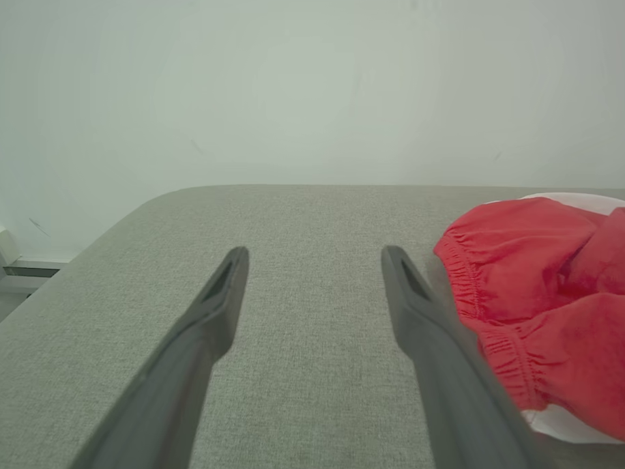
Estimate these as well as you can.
Of the two, the surface at x=621, y=457 and the surface at x=80, y=206, the farther is the surface at x=80, y=206.
The surface at x=490, y=97 sits 0.595 m from the camera.
Measured from the camera, the farther of the surface at x=381, y=446 and the surface at x=439, y=328 is the surface at x=381, y=446.
Checking the surface at x=50, y=408 against the surface at x=258, y=231, the one with less depth is the surface at x=50, y=408.
